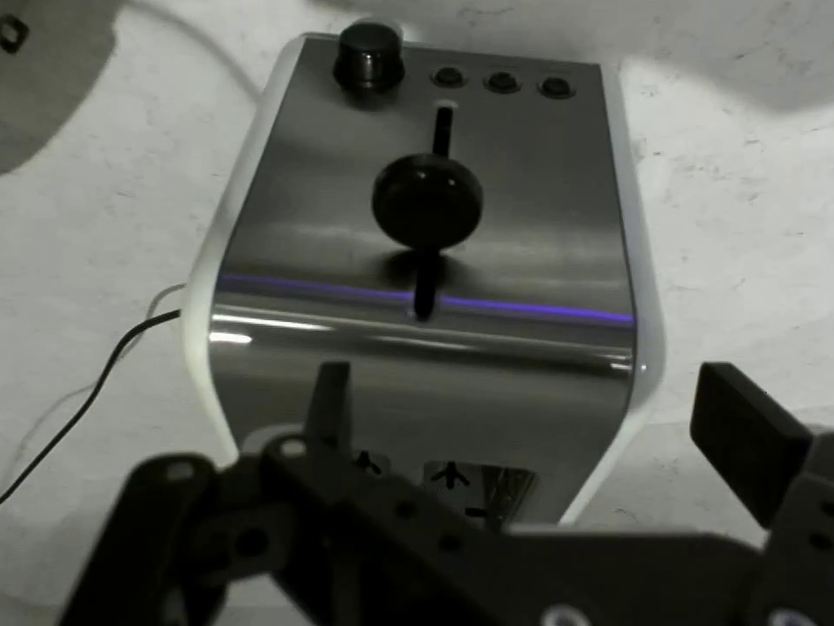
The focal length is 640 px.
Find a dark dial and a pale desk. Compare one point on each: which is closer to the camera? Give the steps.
Dark dial: at (367, 58), depth ≈ 24.8 cm
Pale desk: at (787, 243), depth ≈ 37.9 cm
Depths: 24.8 < 37.9
Closer to the camera: dark dial
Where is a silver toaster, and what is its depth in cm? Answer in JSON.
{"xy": [519, 262], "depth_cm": 20.8}
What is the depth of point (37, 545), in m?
0.800
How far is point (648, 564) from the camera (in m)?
0.089
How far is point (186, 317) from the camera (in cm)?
19.7
